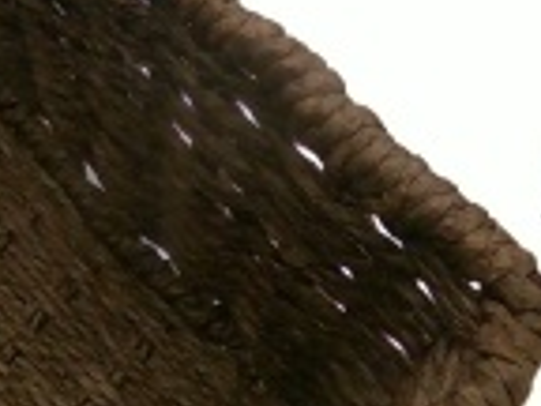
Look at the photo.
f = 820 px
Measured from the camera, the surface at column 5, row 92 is 0.243 m away.
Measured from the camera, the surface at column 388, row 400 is 0.164 m away.
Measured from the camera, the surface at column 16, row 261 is 0.226 m away.
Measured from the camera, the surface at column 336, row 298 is 0.158 m away.
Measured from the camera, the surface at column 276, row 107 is 0.128 m away.
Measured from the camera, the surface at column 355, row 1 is 0.294 m away.
